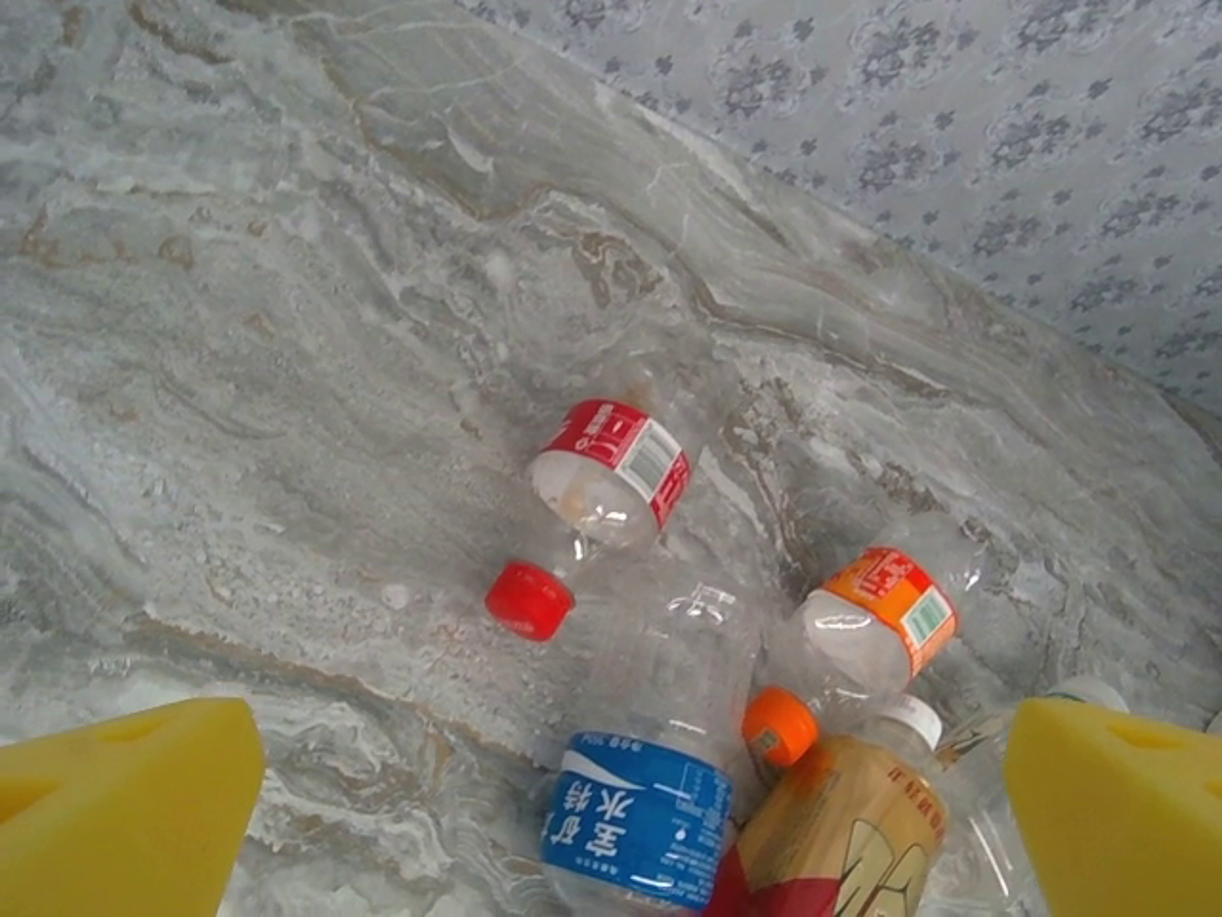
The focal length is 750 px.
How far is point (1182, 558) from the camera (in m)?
0.586
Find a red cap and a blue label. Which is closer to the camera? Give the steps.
Red cap: pixel (527, 600), depth ≈ 27.8 cm
Blue label: pixel (638, 812), depth ≈ 25.0 cm
Compare the depths: 25.0 < 27.8
Closer: blue label
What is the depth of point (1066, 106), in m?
0.465
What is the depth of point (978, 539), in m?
0.478
